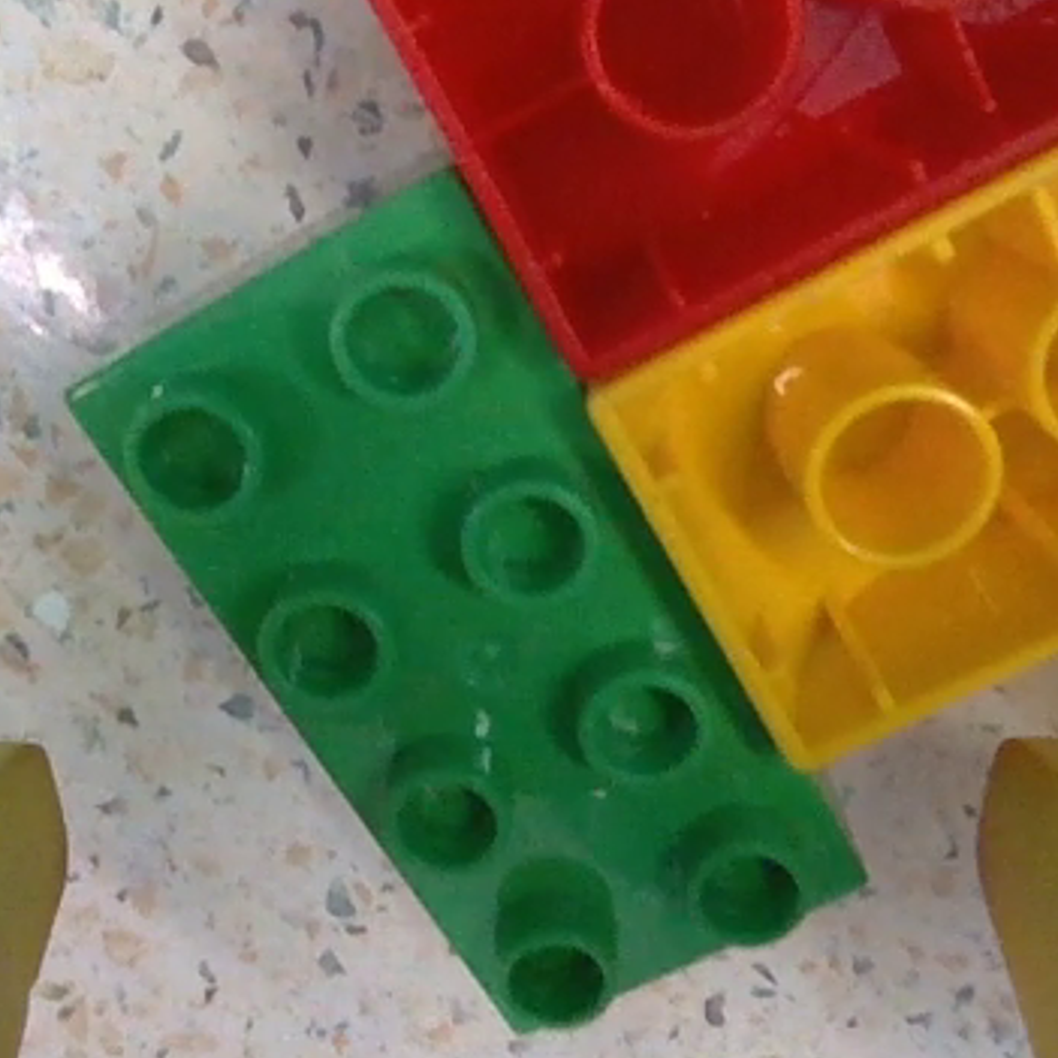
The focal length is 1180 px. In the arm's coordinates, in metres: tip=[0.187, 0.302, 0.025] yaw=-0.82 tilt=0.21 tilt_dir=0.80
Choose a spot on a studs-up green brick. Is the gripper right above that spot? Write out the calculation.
Studs-up green brick: at (468, 758)
Spot straight below the gripper: (519, 802)
Offset right in the image ≈ -0.004 m
Offset up in the image ≈ 0.009 m
Image right, in the arm's axes = (cos(yaw), sin(yaw)) = (cos(-0.82), sin(-0.82)) = (0.682, -0.731)
Image up, in the arm's axes = (-sin(yaw), cos(yaw)) = (0.731, 0.682)
Move = offset right · image right + offset up · image up = -0.004 · (0.682, -0.731) + 0.009 · (0.731, 0.682) = (0.004, 0.009) m
New position = tip + move = (0.187, 0.302) + (0.004, 0.009) = (0.191, 0.311) m
Length of the move = √(0.004² + 0.009²) = 0.010 m
Lined up (within 0.02 m)? 0.010 < 0.02, so yes
